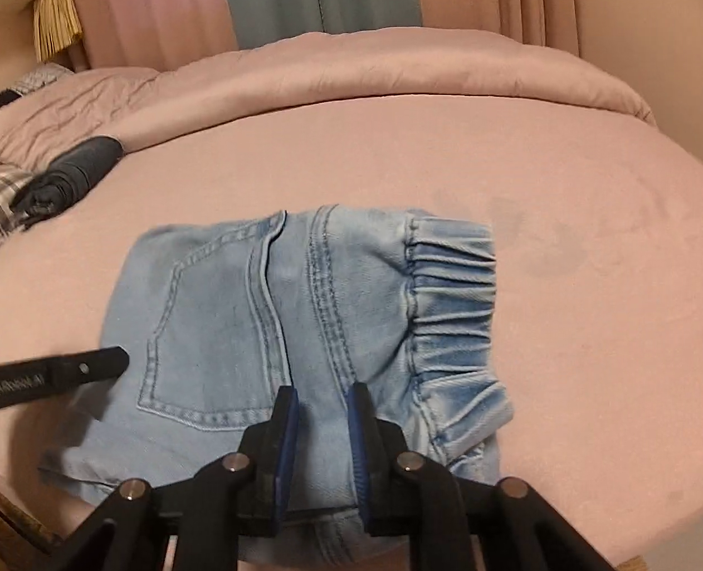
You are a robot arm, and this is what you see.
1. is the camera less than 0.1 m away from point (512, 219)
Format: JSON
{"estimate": false}
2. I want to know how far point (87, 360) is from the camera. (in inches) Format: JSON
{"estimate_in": 5.6}
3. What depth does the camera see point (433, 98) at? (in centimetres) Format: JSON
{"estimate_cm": 51.4}
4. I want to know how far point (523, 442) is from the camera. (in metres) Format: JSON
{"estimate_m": 0.117}
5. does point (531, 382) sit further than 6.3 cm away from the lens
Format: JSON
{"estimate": true}
